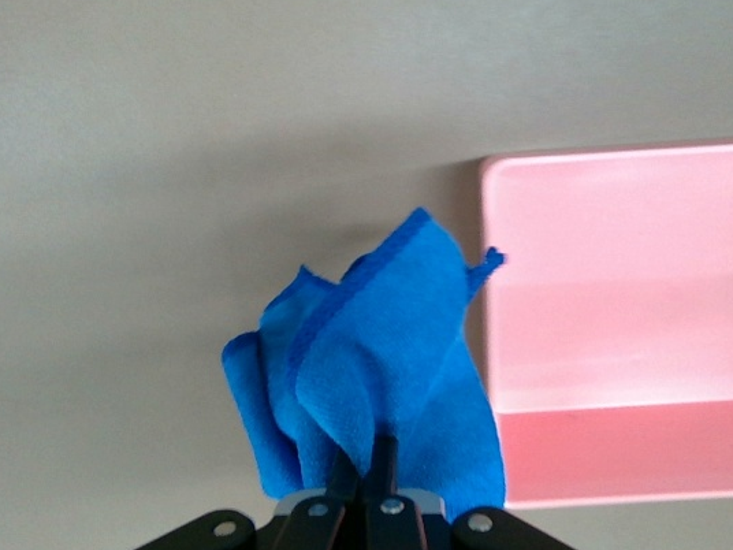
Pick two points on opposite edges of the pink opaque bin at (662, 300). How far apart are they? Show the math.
Actual size ≈ 24.8 cm
Opposite edges: (656, 149), (674, 496)
Apparent size = √((674 - 656)² + (496 - 149)²) = 347 px
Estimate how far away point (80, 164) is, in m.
0.40
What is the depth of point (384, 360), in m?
0.16
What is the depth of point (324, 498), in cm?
12.1
